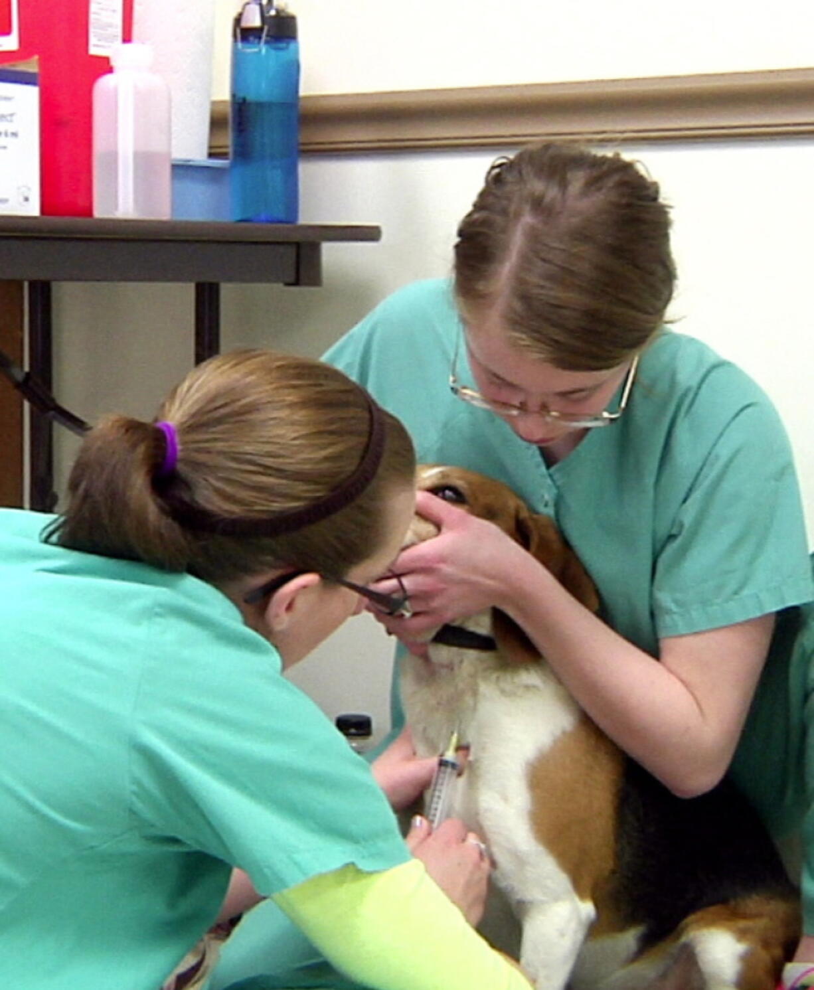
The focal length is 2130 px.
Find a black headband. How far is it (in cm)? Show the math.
Location: (293, 515)
Opposite edges: (188, 528), (380, 459)
Span in pixels = √((380 − 188)² + (528 − 459)²) = 204 px
Actual span ≈ 13.4 cm
Depth = focal length × actual span / span in pixels = 2130 × 13.4 / 204 = 139.9 cm
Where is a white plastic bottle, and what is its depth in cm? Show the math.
Location: (131, 137)
Opposite edges: (131, 42), (133, 215)
Span in pixels = √((133 − 131)² + (215 − 42)²) = 173 px
Actual span ≈ 16.6 cm
Depth = focal length × actual span / span in pixels = 2130 × 16.6 / 173 = 204.4 cm
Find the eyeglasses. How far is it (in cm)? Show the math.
Location: (543, 412)
Opposite edges: (451, 390), (624, 410)
Span in pixels = √((624 − 451)² + (410 − 390)²) = 174 px
Actual span ≈ 13.7 cm
Depth = focal length × actual span / span in pixels = 2130 × 13.7 / 174 = 167.7 cm
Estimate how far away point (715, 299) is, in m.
2.013
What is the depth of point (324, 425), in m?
1.407
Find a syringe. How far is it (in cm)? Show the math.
Location: (443, 784)
Opposite edges: (434, 828), (455, 733)
Span in pixels = √((455 − 434)² + (828 − 733)²) = 97 px
Actual span ≈ 8.1 cm
Depth = focal length × actual span / span in pixels = 2130 × 8.1 / 97 = 177.9 cm
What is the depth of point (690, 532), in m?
1.720
